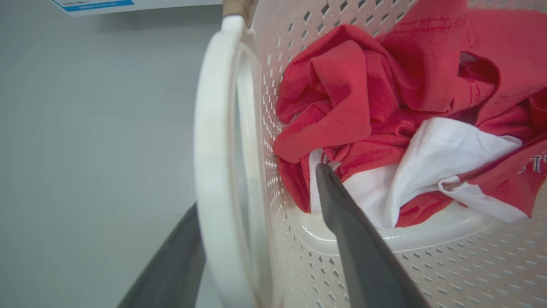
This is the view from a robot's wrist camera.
How far away does point (113, 16) sit from the point where this was shot in mm? Roughly is fine. 217
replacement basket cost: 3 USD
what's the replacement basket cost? The replacement basket costs 3 USD.
Taking the basket at (324, 279) as the closer one, how much farther is point (49, 29) in mm? Roughly is fine. 43
how far is it point (69, 127) to the basket at (324, 279)
Measure in mm. Roughly is fine. 297
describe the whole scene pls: A white perforated basket holds a loose pile of red and white fabric. Two dark gripper fingers reach in from the bottom of the frame. The surface on the left is plain grey, with part of a white and blue item at the top left.
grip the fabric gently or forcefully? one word Gently
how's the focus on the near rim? a bit soft
